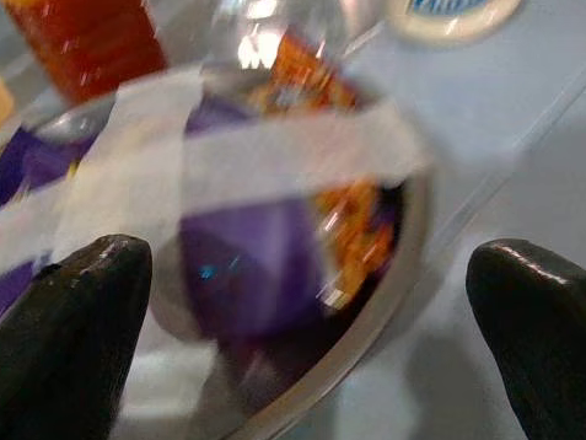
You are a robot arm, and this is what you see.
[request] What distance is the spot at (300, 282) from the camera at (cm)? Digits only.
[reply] 12.0
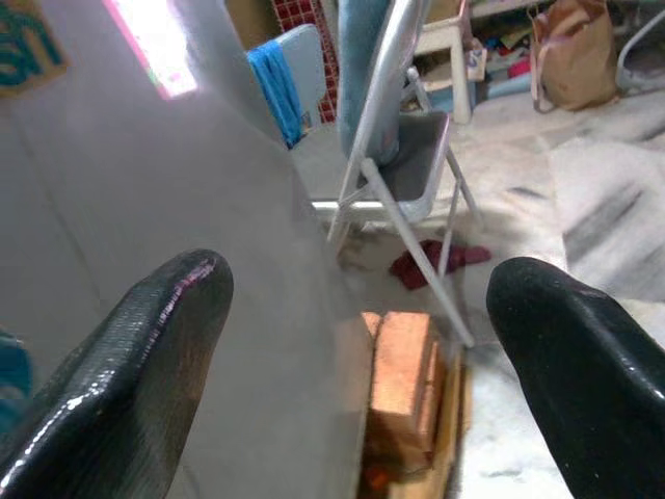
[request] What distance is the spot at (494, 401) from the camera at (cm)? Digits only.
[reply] 83.2
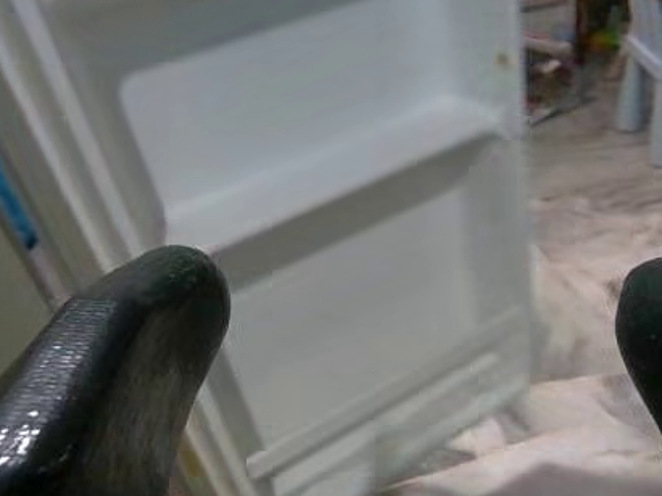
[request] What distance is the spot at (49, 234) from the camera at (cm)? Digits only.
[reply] 47.8
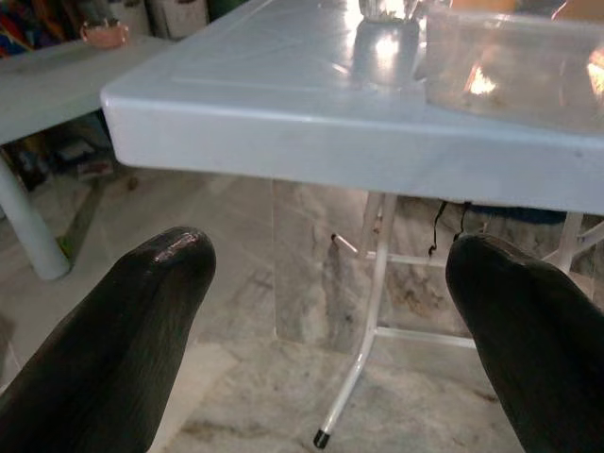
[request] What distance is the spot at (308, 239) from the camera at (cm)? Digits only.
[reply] 120.9
